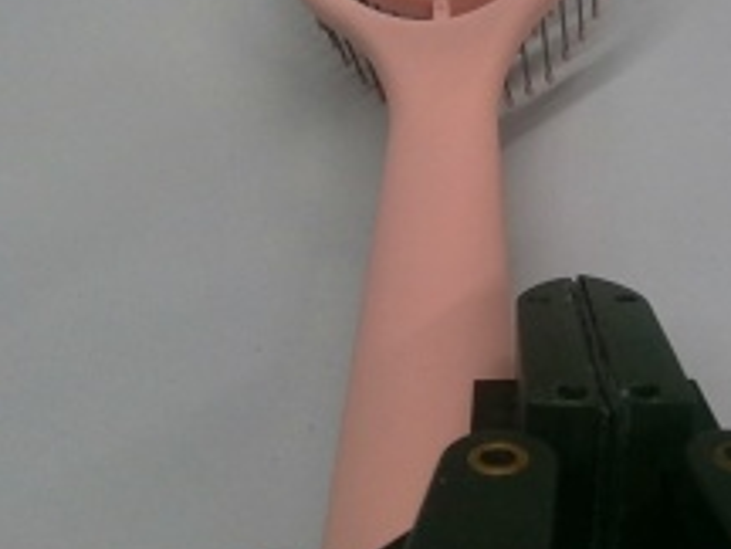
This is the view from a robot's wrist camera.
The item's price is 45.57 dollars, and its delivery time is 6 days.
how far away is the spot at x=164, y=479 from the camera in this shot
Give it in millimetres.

137 millimeters

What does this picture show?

A pink hairbrush lies bristles-down on a pale grey surface, with a black gripper in front of part of its handle.

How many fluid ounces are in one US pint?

16 fluid ounces

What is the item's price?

45.57 dollars

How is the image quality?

It is rather dim and slightly soft, but the main shapes are clear.

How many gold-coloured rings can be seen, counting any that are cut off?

Two

